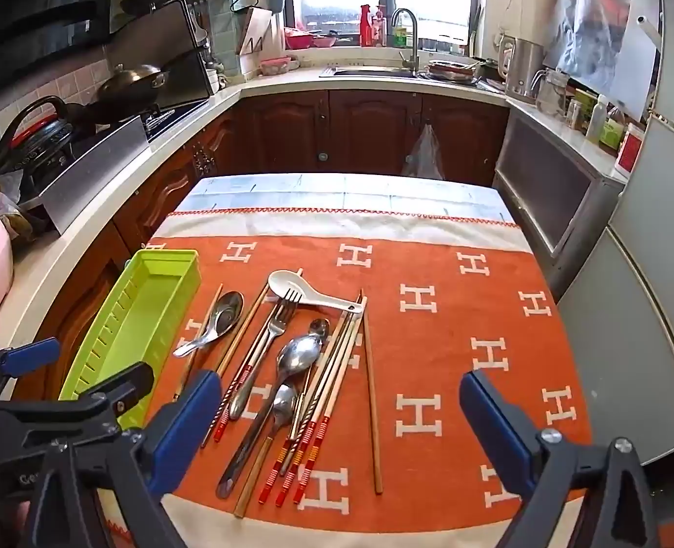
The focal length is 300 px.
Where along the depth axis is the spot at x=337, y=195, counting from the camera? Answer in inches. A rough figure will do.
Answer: Somewhere near 21 in.
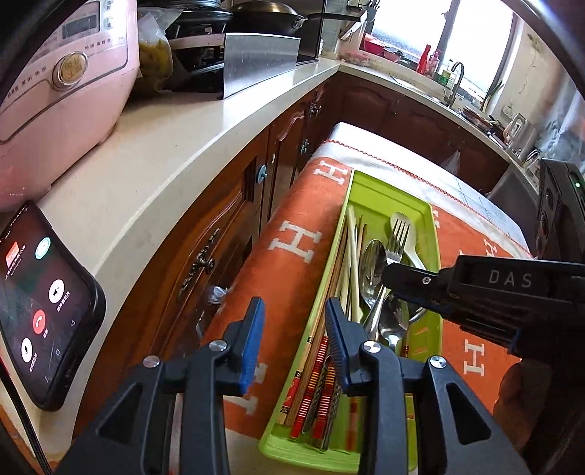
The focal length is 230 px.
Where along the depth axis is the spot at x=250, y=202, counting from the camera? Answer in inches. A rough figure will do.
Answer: Somewhere near 16 in.
